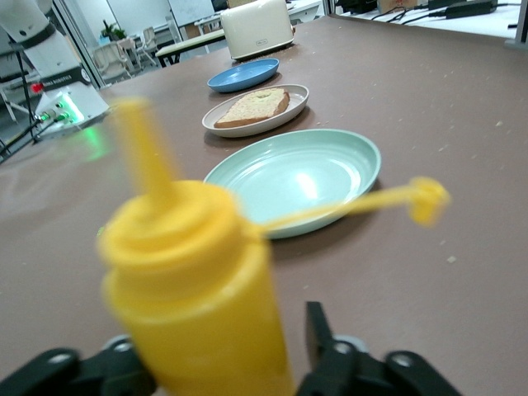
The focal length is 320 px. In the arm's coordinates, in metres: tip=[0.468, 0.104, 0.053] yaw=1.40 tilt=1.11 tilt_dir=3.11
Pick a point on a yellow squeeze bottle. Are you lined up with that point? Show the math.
Yellow squeeze bottle: pixel (187, 285)
Spot straight below the gripper: (275, 374)
Gap right in the image ≈ 0.014 m (measured parallel to the ground, though from here the point appears left of the landing spot)
Gap up in the image ≈ -0.051 m (measured parallel to the ground, though from here the point appears above the landing spot)
Image right, in the arm's axes = (cos(yaw), sin(yaw)) = (cos(1.40), sin(1.40)) = (0.170, 0.985)
Image up, in the arm's axes = (-sin(yaw), cos(yaw)) = (-0.985, 0.170)
Move = gap right * image right + gap up * image up = 0.014 * (0.170, 0.985) + (-0.051) * (-0.985, 0.170) = (0.053, 0.005) m
New position = tip + move = (0.468, 0.104) + (0.053, 0.005) = (0.521, 0.109) m
Length of the move = sqrt(0.053^2 + 0.005^2) = 0.053 m
Lined up (within 0.02 m)? 0.053 >= 0.02, so no
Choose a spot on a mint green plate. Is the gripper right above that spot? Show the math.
Mint green plate: pixel (286, 173)
Spot straight below the gripper: (275, 374)
Gap right in the image ≈ 0.024 m
Gap up in the image ≈ 0.231 m
Image right, in the arm's axes = (cos(yaw), sin(yaw)) = (cos(1.40), sin(1.40)) = (0.170, 0.985)
Image up, in the arm's axes = (-sin(yaw), cos(yaw)) = (-0.985, 0.170)
Move = gap right * image right + gap up * image up = 0.024 * (0.170, 0.985) + 0.231 * (-0.985, 0.170) = (-0.223, 0.063) m
New position = tip + move = (0.468, 0.104) + (-0.223, 0.063) = (0.245, 0.167) m
Length of the move = sqrt((-0.223)^2 + 0.063^2) = 0.232 m
Lined up (within 0.02 m)? 0.232 >= 0.02, so no
